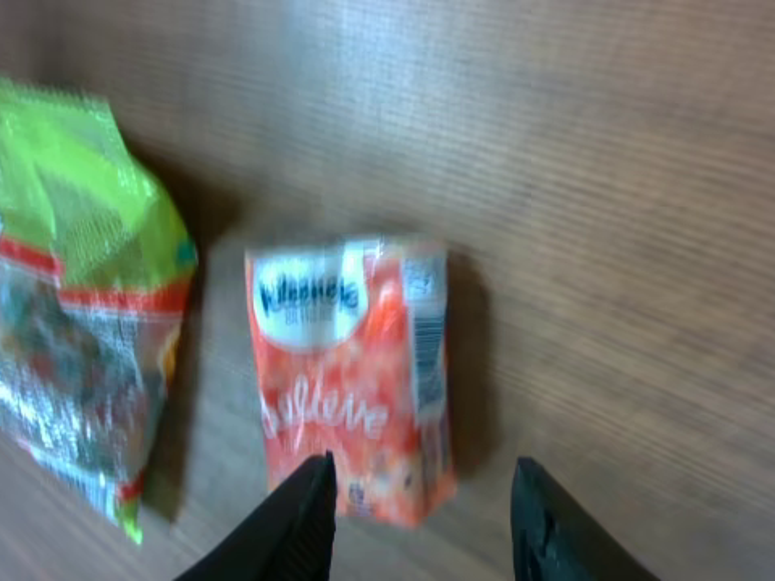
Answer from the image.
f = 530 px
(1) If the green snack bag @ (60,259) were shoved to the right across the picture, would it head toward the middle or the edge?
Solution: The middle.
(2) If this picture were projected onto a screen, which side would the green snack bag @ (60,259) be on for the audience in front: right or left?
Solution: Left.
